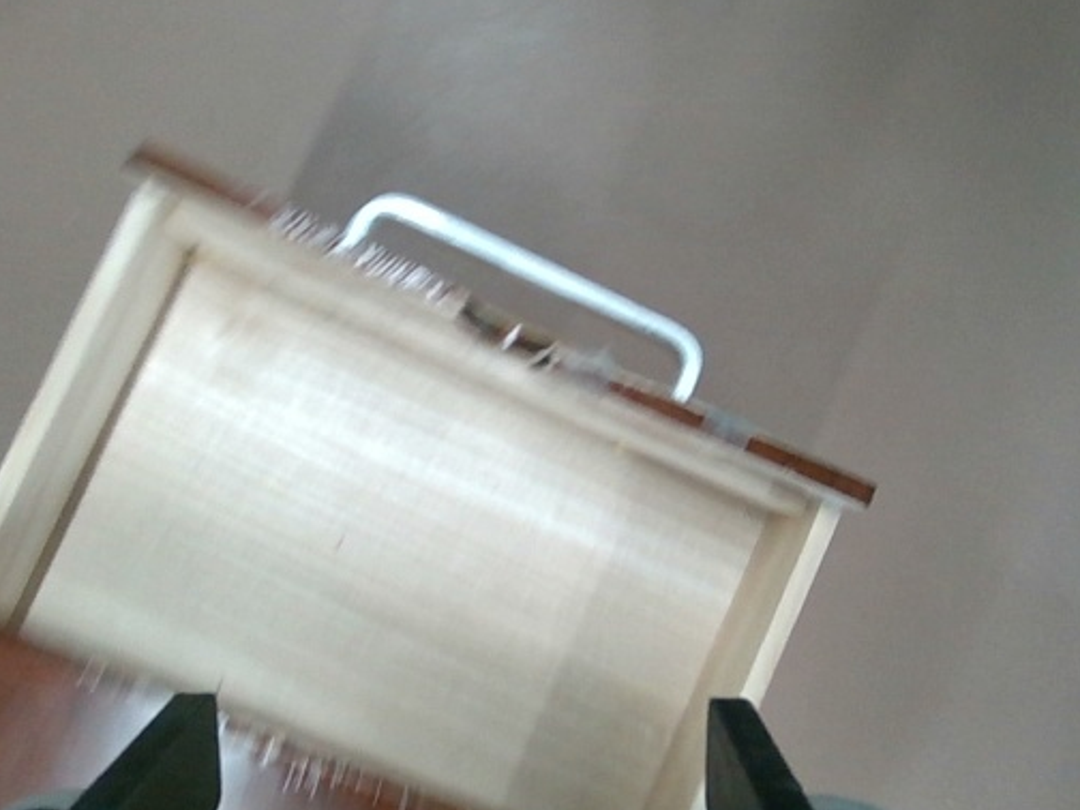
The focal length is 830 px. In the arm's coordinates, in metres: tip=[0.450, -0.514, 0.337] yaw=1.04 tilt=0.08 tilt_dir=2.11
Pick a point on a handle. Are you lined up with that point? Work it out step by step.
Handle: pixel (401, 208)
Spot straight below the gripper: (475, 552)
Gap right in the picture ≈ -0.029 m
Gap up in the picture ≈ 0.154 m
Picture right, in the arm's axes = (cos(yaw), sin(yaw)) = (cos(1.04), sin(1.04)) = (0.506, 0.862)
Picture up, in the arm's axes = (-sin(yaw), cos(yaw)) = (-0.862, 0.506)
Move = gap right × picture right + gap up × picture up = -0.029 × (0.506, 0.862) + 0.154 × (-0.862, 0.506) = (-0.147, 0.053) m
Goal = tip + move = (0.450, -0.514) + (-0.147, 0.053) = (0.303, -0.461) m
Distance to move = √((-0.147)² + 0.053²) = 0.156 m
Lined up (within 0.02 m)? 0.156 ≥ 0.02, so no
